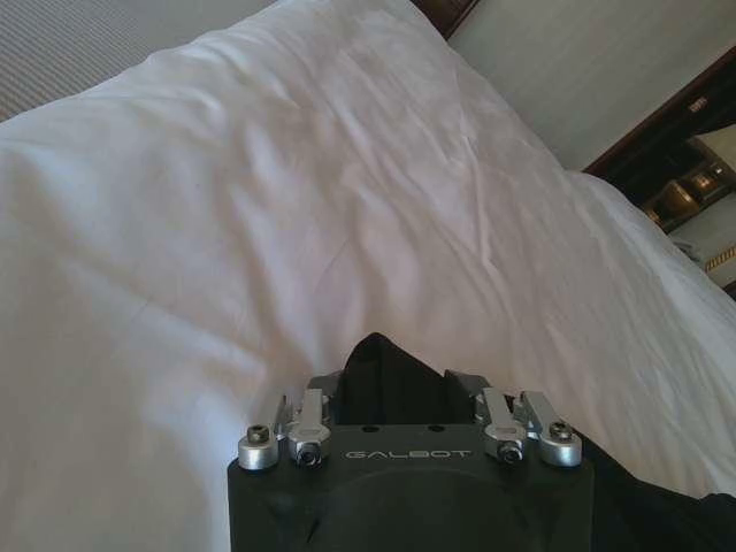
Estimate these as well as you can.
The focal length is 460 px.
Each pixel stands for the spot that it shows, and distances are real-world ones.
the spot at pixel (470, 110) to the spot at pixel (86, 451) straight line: 82 centimeters
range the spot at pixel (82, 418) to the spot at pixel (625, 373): 55 centimeters
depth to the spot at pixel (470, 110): 82 centimeters
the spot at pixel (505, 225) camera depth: 52 centimeters
